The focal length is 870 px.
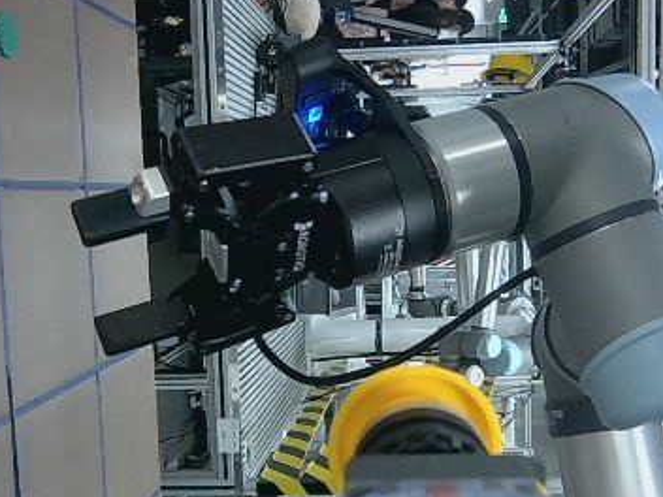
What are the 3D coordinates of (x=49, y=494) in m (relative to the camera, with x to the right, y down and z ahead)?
(-0.318, 0.279, 0.992)

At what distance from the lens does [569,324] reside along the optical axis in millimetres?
464

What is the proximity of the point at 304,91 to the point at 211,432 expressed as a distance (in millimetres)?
1621

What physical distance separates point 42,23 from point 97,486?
0.575 m

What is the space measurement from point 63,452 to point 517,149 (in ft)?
2.545

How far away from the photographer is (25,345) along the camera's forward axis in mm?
948

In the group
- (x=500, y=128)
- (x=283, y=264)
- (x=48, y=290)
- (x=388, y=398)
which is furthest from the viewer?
(x=48, y=290)

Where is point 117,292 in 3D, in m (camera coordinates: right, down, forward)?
(-0.296, 0.062, 1.226)

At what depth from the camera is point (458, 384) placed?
0.192 meters

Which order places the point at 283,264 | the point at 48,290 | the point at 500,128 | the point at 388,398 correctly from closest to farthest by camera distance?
the point at 388,398, the point at 283,264, the point at 500,128, the point at 48,290

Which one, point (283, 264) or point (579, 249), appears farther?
point (579, 249)

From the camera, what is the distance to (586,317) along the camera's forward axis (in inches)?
17.75

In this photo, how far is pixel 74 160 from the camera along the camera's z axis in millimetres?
1096

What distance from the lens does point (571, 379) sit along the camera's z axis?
50.1cm

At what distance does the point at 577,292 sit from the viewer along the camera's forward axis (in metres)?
0.454

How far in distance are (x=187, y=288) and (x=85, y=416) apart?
74.3 centimetres

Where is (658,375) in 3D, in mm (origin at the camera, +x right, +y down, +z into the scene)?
(165, 64, 433)

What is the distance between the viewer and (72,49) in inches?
43.40

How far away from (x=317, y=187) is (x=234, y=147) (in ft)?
0.164

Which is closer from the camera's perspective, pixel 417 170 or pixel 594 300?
pixel 417 170

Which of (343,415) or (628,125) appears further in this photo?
(628,125)

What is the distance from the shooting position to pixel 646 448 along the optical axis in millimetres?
534

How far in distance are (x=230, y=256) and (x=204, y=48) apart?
1.588 m
